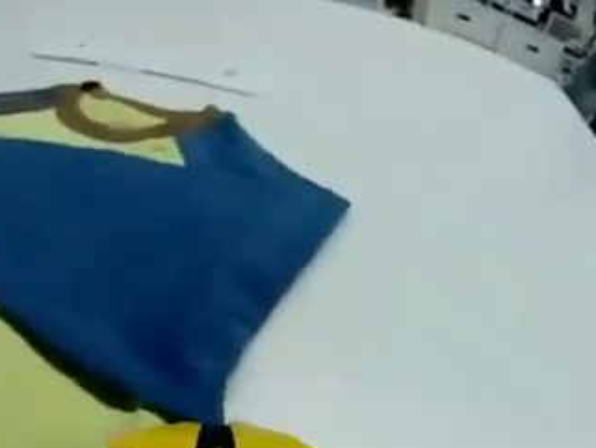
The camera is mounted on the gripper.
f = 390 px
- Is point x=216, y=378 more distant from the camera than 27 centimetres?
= No
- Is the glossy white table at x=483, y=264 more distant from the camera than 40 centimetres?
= No
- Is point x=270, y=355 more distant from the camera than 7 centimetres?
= Yes
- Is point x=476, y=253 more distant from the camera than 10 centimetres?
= Yes
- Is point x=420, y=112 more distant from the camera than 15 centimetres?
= Yes
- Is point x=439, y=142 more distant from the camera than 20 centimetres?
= Yes
